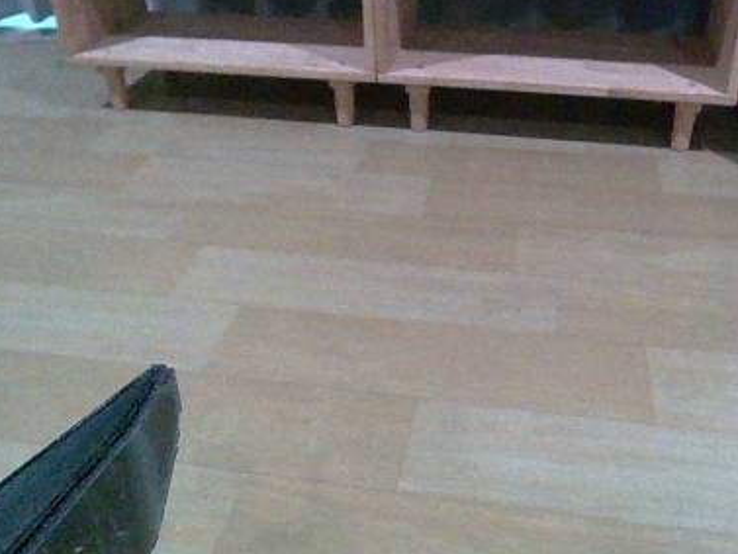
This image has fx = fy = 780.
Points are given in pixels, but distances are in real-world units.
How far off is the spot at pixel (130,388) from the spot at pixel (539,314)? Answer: 88.1 cm
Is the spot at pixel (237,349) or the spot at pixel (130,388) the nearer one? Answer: the spot at pixel (130,388)
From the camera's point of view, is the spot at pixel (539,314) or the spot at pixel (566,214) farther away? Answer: the spot at pixel (566,214)
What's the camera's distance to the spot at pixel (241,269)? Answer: 104.4 cm
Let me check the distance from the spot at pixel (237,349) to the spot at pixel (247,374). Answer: 4.5 cm
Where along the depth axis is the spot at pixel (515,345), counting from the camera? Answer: 90.0 cm
